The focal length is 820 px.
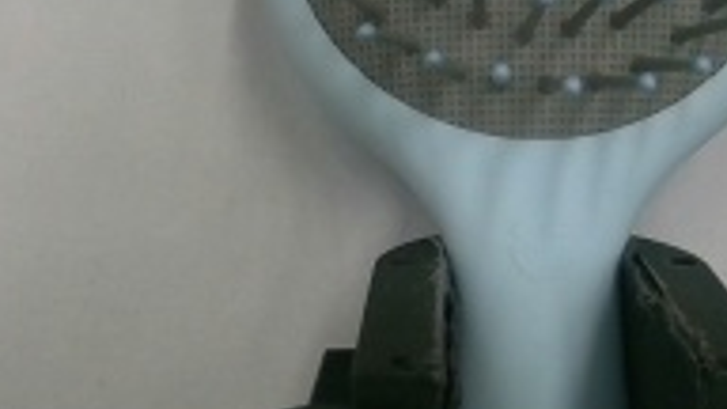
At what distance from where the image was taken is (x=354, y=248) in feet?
0.38

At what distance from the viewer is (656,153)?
89 millimetres

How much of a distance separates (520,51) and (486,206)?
0.056ft

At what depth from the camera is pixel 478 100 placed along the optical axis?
0.295ft

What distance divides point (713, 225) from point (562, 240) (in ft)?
0.12

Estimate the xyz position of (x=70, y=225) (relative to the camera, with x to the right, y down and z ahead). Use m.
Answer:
(-0.041, 0.003, 0.122)

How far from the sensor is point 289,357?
0.373 feet

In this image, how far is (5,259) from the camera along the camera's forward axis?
121 mm

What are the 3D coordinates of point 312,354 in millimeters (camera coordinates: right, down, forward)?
(-7, 21, 114)

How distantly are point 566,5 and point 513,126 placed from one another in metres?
0.01

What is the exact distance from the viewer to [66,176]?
0.406ft

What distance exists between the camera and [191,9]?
0.13 meters

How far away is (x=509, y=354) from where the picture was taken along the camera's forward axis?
0.09m

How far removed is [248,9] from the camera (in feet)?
0.42

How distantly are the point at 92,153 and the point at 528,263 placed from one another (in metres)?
0.07

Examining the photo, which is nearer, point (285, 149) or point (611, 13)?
point (611, 13)

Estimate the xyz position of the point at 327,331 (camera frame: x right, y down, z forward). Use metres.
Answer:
(-0.005, 0.018, 0.114)

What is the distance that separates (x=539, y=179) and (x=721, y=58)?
24mm

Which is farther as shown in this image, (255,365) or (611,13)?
(255,365)
